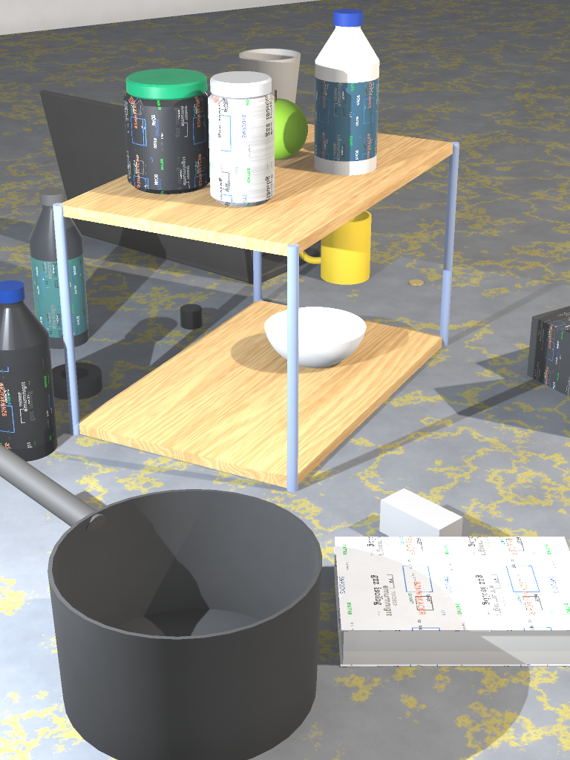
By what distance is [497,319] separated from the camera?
1672mm

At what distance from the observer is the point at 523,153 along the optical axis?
239.6 centimetres

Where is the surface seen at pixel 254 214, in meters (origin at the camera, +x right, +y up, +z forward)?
(-0.029, 0.158, 1.250)

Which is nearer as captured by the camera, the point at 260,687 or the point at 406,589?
the point at 260,687

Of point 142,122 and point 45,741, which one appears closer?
point 45,741

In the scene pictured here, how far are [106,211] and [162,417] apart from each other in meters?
0.246

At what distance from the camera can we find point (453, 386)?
1491mm

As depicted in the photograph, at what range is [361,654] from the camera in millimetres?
1021

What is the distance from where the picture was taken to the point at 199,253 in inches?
71.73

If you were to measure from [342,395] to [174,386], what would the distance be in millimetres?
189

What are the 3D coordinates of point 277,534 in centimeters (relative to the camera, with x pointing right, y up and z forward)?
(-0.6, -12.2, 102.9)

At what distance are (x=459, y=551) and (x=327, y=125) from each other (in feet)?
1.606

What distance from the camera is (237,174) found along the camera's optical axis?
1.252 m

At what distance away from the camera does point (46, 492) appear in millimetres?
1032

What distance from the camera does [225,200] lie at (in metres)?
1.267

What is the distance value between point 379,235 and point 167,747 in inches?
46.68

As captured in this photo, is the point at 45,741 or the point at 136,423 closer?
the point at 45,741
